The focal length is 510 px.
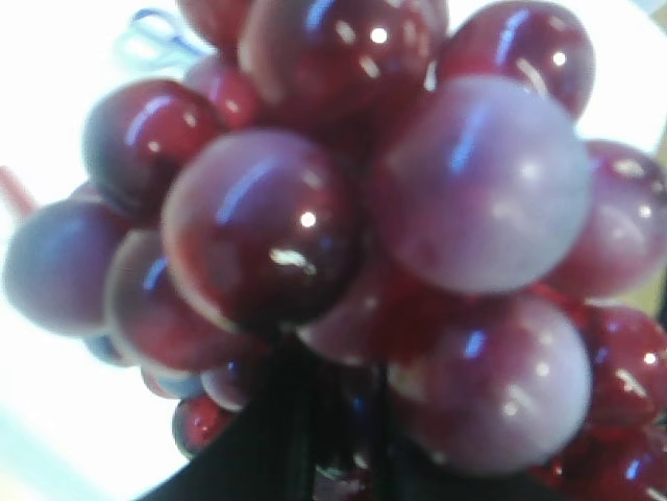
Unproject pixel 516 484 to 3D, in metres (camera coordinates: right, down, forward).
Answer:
(0.022, 0.031, 0.064)

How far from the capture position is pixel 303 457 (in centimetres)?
7.1

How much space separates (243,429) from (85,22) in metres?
0.348

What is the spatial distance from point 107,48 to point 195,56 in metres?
0.056

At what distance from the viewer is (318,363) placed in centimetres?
10.0

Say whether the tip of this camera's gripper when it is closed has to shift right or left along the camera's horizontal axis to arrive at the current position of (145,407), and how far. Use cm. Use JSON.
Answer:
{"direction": "left", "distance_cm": 10.3}

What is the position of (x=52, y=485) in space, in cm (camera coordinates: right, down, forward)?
(-13.6, 12.2, 25.0)

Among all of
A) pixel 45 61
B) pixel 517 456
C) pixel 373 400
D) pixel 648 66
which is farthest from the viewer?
pixel 648 66

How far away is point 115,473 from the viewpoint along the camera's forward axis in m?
0.262

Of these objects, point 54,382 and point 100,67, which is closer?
point 54,382

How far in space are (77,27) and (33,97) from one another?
61mm

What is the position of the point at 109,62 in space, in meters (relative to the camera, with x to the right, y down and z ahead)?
(-0.147, -0.112, 0.340)

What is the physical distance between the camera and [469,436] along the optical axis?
0.221 ft

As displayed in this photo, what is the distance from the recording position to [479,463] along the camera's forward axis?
0.215 feet

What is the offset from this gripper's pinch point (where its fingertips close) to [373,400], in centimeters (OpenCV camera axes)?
(0.5, -0.1, -2.6)

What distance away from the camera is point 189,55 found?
1.196ft

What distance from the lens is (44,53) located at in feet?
1.062

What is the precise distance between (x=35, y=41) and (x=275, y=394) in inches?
12.97

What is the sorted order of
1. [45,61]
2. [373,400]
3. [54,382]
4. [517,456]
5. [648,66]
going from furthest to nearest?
[648,66], [45,61], [54,382], [373,400], [517,456]

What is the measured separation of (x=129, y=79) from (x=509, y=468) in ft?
1.124

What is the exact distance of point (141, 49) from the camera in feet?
1.154

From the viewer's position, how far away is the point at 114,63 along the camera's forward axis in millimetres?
340

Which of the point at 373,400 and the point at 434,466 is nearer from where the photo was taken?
the point at 434,466

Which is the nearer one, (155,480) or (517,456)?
(517,456)

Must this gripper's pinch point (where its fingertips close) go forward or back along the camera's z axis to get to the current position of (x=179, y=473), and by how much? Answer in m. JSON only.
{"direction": "back", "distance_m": 0.054}

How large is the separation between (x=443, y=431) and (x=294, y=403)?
0.027 meters

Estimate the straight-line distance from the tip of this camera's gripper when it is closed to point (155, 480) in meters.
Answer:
0.199
